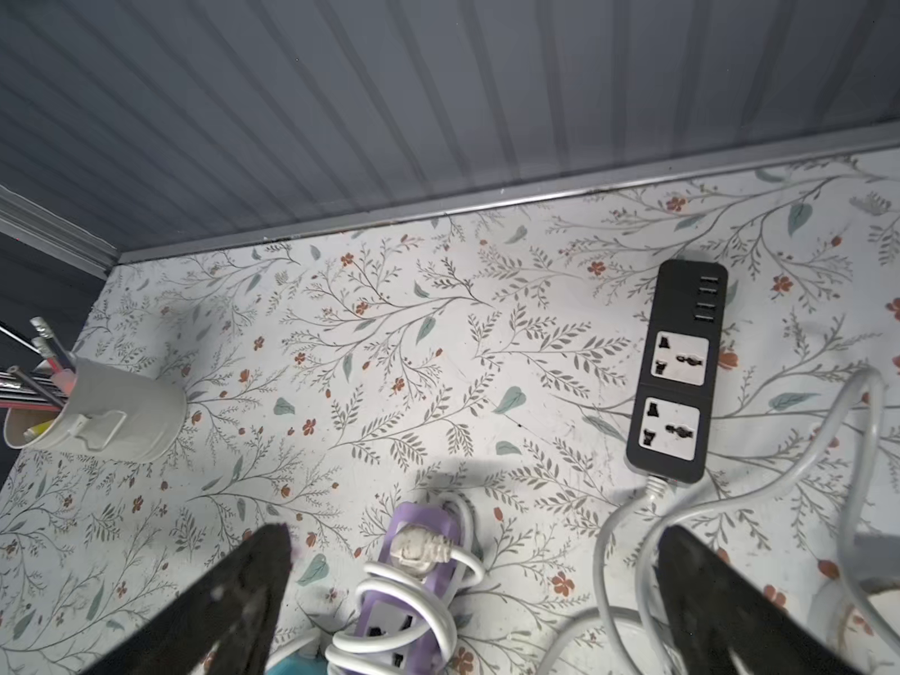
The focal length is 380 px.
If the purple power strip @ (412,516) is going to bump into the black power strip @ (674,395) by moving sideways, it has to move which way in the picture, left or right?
Right.
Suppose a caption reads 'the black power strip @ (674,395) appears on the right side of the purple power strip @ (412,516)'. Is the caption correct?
Yes.
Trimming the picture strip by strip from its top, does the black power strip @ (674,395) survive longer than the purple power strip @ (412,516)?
No.
